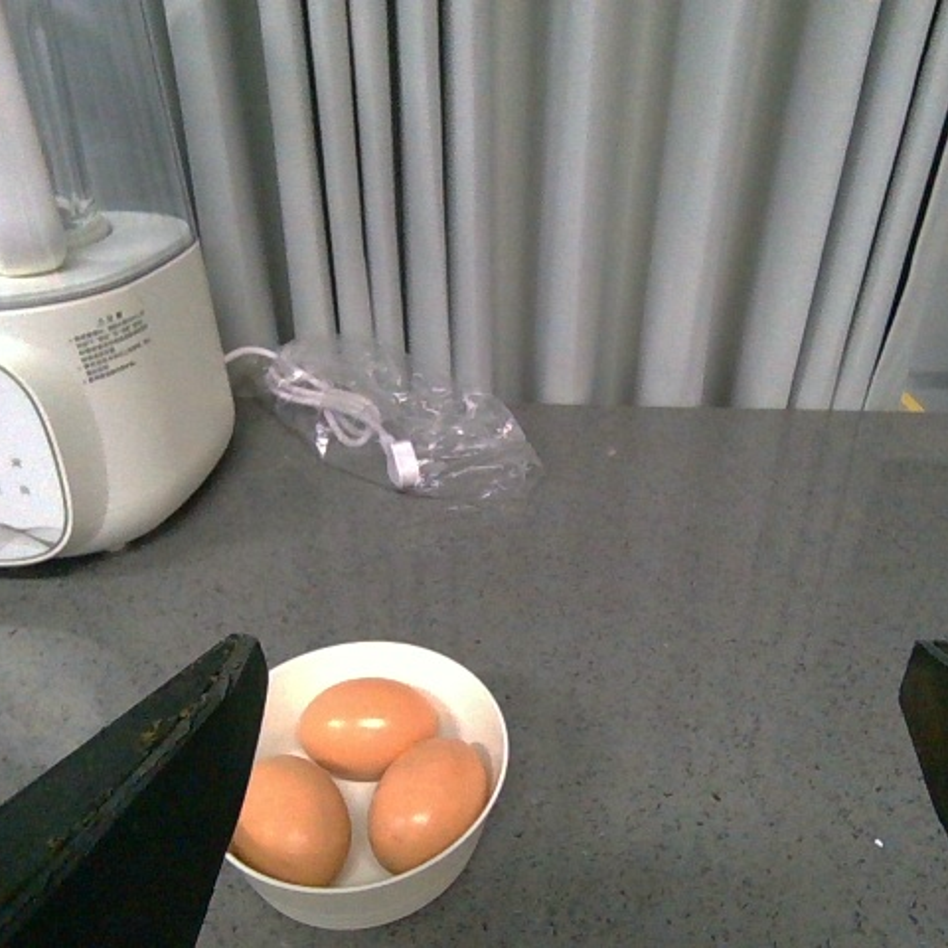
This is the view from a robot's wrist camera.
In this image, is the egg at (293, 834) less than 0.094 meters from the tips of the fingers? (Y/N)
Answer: N
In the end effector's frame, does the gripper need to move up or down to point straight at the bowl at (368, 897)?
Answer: To aim directly at the bowl at (368, 897), the end effector must shift, in its own frame, down.
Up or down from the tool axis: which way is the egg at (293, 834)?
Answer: To aim directly at the egg at (293, 834), the end effector must shift, in its own frame, down.
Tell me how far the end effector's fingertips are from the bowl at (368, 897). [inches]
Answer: Roughly 8.4 inches.
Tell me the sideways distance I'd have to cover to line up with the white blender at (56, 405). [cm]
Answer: Roughly 24.2 centimeters to the left for the white blender at (56, 405).
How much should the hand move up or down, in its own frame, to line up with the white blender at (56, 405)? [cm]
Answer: The gripper's vertical error to the white blender at (56, 405), expressed in its own frame, is 9.8 centimeters down.
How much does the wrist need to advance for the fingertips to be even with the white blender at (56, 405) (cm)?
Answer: 29.3 centimeters more.
